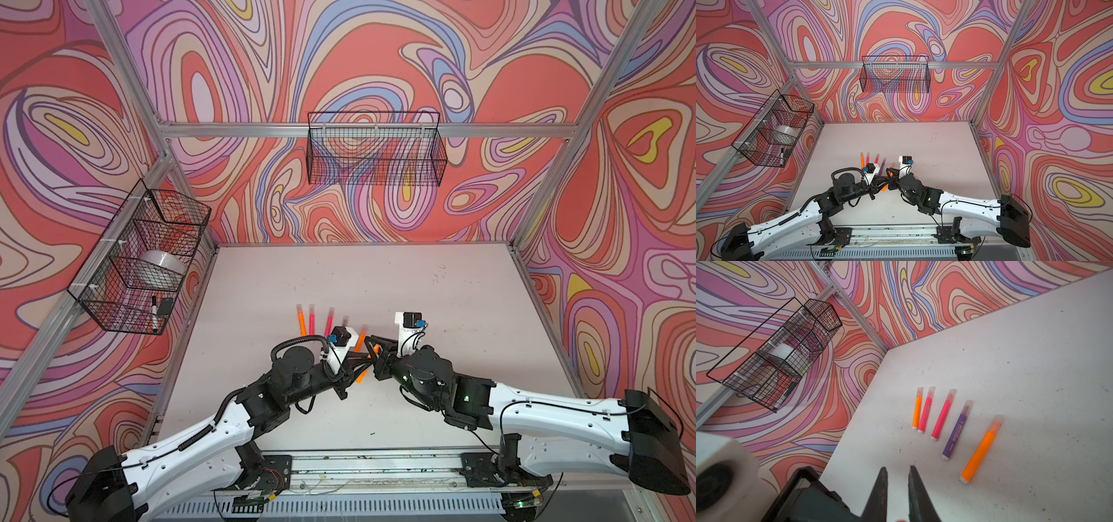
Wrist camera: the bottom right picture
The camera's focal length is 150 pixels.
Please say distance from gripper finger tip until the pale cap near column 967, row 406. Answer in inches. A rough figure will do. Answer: roughly 12 in
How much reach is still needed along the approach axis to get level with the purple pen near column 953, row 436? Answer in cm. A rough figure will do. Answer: roughly 18 cm
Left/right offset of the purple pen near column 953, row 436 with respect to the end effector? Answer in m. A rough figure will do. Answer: 0.12 m right
